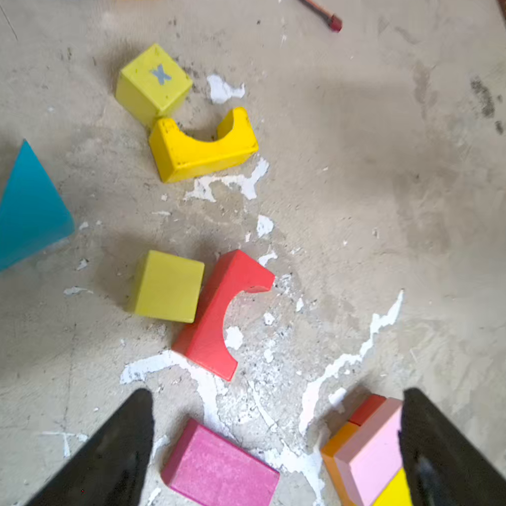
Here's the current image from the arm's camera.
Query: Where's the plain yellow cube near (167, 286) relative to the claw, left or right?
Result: left
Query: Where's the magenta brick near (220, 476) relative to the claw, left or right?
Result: left
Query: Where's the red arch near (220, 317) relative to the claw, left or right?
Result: left
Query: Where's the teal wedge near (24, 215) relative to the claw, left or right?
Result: left
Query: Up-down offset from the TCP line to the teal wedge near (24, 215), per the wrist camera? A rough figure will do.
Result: 2 cm up
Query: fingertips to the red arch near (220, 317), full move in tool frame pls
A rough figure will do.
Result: 3 cm left; 4 cm down; 8 cm forward
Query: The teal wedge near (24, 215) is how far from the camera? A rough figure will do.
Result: 15 cm
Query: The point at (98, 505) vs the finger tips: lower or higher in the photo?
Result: lower
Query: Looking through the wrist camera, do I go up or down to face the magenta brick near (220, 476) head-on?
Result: down
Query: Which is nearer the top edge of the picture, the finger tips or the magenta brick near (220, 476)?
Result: the finger tips
